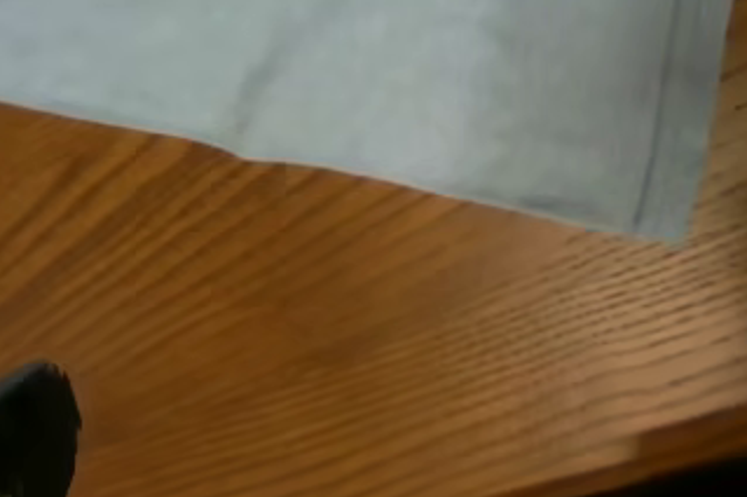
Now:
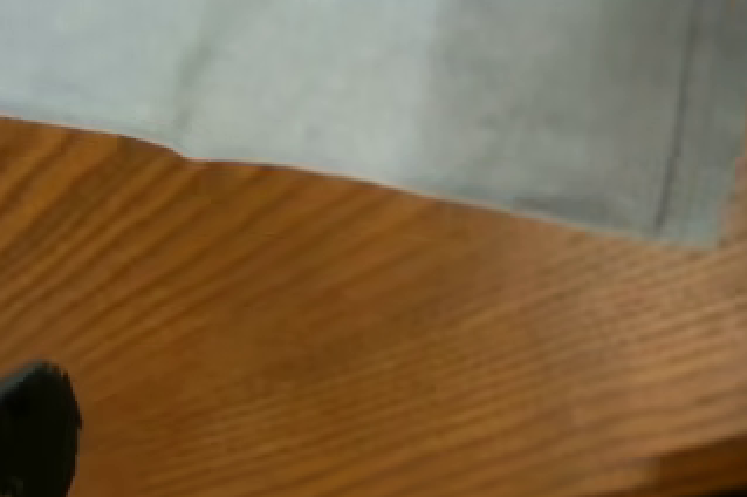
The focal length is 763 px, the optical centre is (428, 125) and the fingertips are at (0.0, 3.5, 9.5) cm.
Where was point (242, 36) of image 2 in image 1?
[299, 58]
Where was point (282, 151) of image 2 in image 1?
[326, 155]
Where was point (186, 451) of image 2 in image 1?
[218, 438]
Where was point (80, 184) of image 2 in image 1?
[146, 189]
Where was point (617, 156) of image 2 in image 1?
[605, 166]
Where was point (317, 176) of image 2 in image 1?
[355, 180]
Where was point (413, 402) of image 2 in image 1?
[426, 387]
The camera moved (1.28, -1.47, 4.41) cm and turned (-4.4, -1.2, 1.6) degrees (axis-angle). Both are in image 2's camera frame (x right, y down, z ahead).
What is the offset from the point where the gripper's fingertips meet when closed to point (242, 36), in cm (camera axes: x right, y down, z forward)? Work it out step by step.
In image 1: (299, 58)
Lens distortion: small
Corrected for the turn = (299, 58) rotated by (4.4, 1.2, -1.6) degrees = (312, 2)
Shift in x = 312 − 242 = 70 px
Pixels from centre = 312 − 428 = -116 px
Depth = (focal length × move right − pixels from centre × move ahead) / shift = (763 × 1.28 − (-116) × 4.41) / 70 = (976.64 − (-511.56)) / 70 = 1488.2 / 70 = 21.3 cm
Right of the camera = (x − centre x) × depth / focal length = (242 − 428) × 21.3 / 763 = -5.2 cm
Down from the camera = (y − centre y) × depth / focal length = (36 − 125) × 21.3 / 763 = -2.5 cm
From the fingertips = (right, down, depth) − fingertips = (-5.2, -2.5, 21.3) − (0.0, 3.5, 9.5) = (-5.2, -6.0, 11.8) cm
If I closed now, would that point be between the fingertips? no
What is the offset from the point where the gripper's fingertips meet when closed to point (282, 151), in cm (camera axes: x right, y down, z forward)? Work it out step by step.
In image 1: (326, 155)
Lens distortion: small
Corrected for the turn = (326, 155) rotated by (4.4, 1.2, -1.6) degrees = (342, 99)
Shift in x = 342 − 282 = 60 px
Pixels from centre = 342 − 428 = -86 px
Depth = (focal length × move right − pixels from centre × move ahead) / shift = (763 × 1.28 − (-86) × 4.41) / 60 = (976.64 − (-379.26)) / 60 = 1355.9 / 60 = 22.6 cm
Right of the camera = (x − centre x) × depth / focal length = (282 − 428) × 22.6 / 763 = -4.3 cm
Down from the camera = (y − centre y) × depth / focal length = (151 − 125) × 22.6 / 763 = 0.8 cm
From the fingertips = (right, down, depth) − fingertips = (-4.3, 0.8, 22.6) − (0.0, 3.5, 9.5) = (-4.3, -2.7, 13.1) cm
If I closed now, would that point be between the fingertips? no
